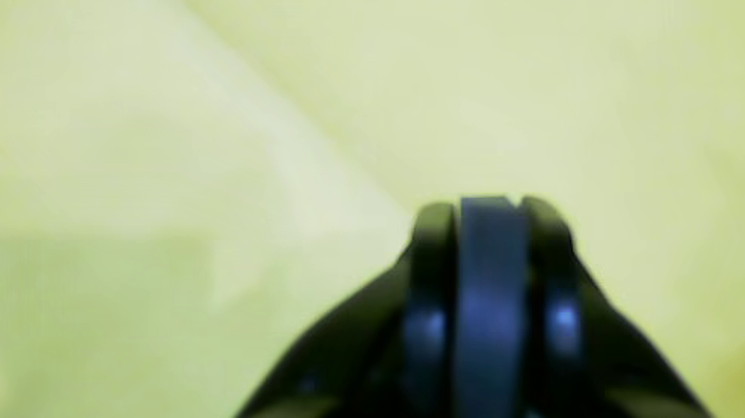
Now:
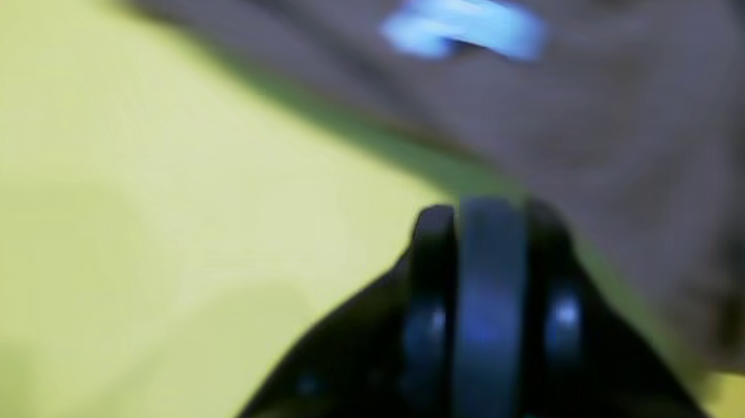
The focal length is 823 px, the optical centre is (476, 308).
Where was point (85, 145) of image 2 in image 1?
out of view
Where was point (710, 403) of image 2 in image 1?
out of view
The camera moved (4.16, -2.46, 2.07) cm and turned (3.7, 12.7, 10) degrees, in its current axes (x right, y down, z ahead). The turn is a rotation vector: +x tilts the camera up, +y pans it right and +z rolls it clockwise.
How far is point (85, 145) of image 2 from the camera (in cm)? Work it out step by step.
Match in image 1: out of view, so can't triangulate
Depth: about 19.1 cm
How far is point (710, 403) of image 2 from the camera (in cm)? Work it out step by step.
Match in image 1: out of view, so can't triangulate
Depth: about 22.8 cm
